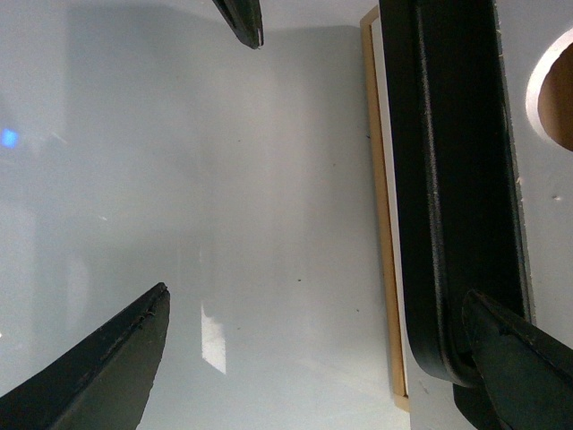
the point at (305, 409) distance from lens - 10.3 inches
closer to viewer the point at (454, 344) vs the point at (398, 417) - the point at (454, 344)
d_depth(the point at (108, 70), the point at (407, 163)) - 4.4 inches
the point at (301, 183) depth estimate - 11.1 inches
the point at (225, 168) distance from lens - 10.0 inches
est. distance the point at (454, 344) to the point at (407, 163) - 2.2 inches
